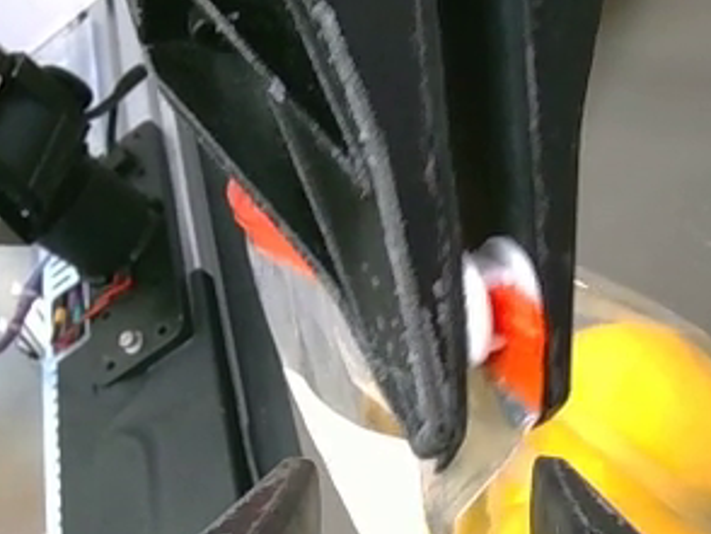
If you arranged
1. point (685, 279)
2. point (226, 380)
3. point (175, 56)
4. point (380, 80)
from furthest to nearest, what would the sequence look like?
1. point (226, 380)
2. point (685, 279)
3. point (175, 56)
4. point (380, 80)

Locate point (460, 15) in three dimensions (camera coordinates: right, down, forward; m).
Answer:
(0.014, -0.033, 0.126)

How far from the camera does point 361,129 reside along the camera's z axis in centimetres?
11.0

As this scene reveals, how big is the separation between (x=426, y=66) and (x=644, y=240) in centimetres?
31.6

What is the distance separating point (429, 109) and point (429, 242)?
0.051 feet

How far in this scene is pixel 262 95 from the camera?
150 mm

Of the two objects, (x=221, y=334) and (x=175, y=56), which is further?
(x=221, y=334)

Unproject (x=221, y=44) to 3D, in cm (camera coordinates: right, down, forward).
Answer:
(-2.0, -3.4, 15.3)

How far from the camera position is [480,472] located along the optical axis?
0.127 m

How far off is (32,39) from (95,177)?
1.117 ft

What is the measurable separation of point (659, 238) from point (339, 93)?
31.5 cm

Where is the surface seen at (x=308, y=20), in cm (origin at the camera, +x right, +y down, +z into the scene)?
(-0.5, -2.8, 11.3)

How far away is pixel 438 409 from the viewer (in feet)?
0.396

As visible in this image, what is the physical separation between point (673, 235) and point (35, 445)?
39.5cm

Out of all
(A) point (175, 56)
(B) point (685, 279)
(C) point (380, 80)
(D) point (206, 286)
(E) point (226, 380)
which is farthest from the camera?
(D) point (206, 286)

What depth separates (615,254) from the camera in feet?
1.337

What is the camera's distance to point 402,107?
10.9 cm

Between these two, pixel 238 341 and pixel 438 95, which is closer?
pixel 438 95

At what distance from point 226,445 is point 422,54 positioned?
0.402 metres

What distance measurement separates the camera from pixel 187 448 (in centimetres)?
50.0

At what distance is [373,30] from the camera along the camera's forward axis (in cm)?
10.6

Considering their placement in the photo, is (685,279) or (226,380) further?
(226,380)

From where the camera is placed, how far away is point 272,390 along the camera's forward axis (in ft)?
1.648
